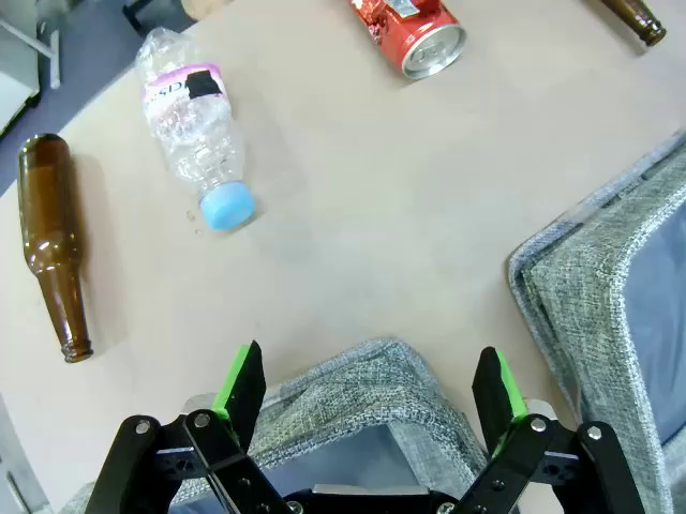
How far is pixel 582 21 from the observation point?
23.2 centimetres

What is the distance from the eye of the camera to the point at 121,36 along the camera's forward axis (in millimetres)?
1291

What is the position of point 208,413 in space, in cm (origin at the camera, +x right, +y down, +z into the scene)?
(-3.6, 4.0, 9.5)

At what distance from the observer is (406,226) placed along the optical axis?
242mm

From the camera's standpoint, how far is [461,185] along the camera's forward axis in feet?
0.784

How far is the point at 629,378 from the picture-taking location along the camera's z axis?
11.6 cm

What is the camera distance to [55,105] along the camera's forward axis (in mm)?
1328

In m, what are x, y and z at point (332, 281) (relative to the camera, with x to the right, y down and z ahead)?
(-0.007, 0.012, 0.247)

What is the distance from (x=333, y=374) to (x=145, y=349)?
149mm

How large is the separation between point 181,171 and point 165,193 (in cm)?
5.8

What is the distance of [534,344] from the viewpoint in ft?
0.732

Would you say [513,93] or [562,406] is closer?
[562,406]

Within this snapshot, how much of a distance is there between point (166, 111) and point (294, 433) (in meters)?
0.208

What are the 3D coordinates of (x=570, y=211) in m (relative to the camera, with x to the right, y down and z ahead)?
(0.150, -0.034, 0.226)

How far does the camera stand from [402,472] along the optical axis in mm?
223

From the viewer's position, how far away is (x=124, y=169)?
28.0 centimetres

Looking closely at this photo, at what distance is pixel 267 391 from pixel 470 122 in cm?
22.5

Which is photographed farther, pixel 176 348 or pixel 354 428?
pixel 176 348

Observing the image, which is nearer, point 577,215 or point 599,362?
point 599,362

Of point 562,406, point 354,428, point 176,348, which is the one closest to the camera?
point 354,428

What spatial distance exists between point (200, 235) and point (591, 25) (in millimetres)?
355

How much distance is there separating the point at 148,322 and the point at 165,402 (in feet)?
0.201

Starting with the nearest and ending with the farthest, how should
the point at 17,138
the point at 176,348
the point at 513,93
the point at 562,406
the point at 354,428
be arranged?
the point at 354,428 < the point at 562,406 < the point at 513,93 < the point at 176,348 < the point at 17,138
